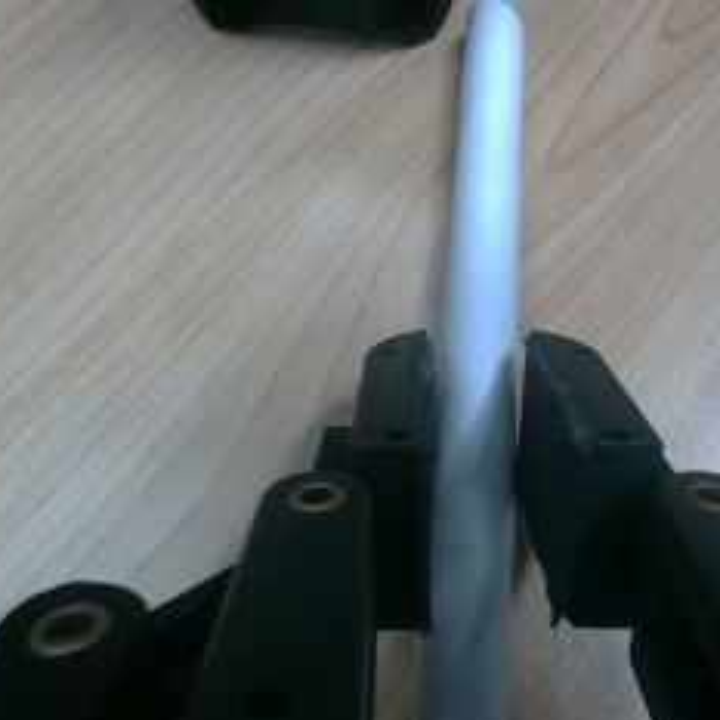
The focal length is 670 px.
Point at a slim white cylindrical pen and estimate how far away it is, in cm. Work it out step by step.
Location: (483, 261)
Edge pixels: (439, 369), (513, 373)
Span in pixels = √((513 - 439)² + (373 - 369)²) = 74 px
Real span ≈ 1.1 cm
Distance from the camera = focal length · real span / span in pixels = 670 · 1.1 / 74 = 10.0 cm
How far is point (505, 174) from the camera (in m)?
0.115
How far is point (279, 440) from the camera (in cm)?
11.2
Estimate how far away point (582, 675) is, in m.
0.099
